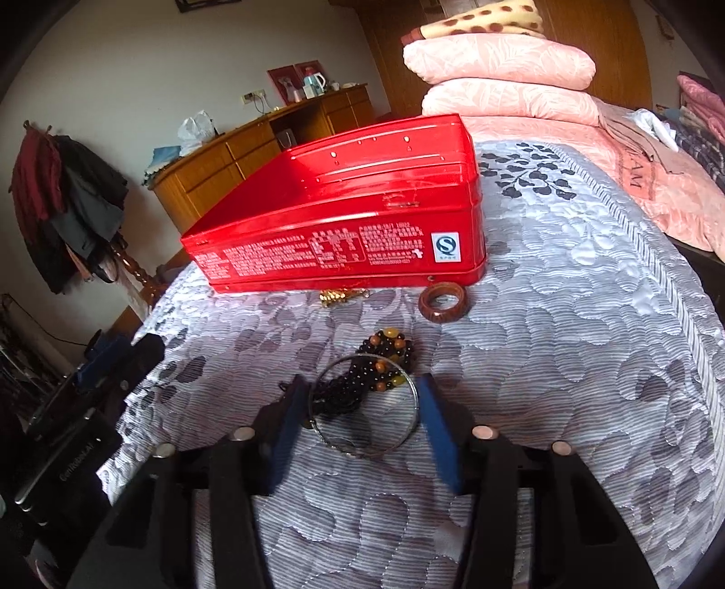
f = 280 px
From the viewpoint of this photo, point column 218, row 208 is 25 centimetres away.
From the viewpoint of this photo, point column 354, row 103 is 213 centimetres away.
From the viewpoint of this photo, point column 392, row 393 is 13 centimetres away.
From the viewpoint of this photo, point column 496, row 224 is 19 centimetres away.
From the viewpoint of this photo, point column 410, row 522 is 8 centimetres away.
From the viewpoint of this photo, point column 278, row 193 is 33 centimetres away.
